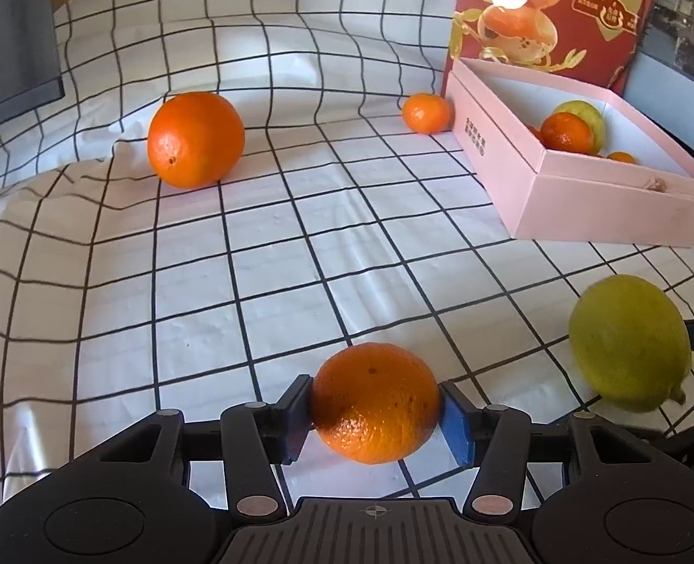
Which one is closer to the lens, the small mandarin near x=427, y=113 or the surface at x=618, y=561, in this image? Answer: It's the surface at x=618, y=561.
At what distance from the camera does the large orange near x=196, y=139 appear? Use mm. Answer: Somewhere near 236 mm.
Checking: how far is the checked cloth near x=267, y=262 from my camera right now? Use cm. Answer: Depth: 22.8 cm.
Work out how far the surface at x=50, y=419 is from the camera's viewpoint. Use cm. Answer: Roughly 14.5 cm.
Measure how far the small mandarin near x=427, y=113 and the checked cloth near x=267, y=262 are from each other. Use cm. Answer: I get 20.9 cm.
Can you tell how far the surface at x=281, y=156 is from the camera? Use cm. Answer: Its depth is about 31.3 cm.
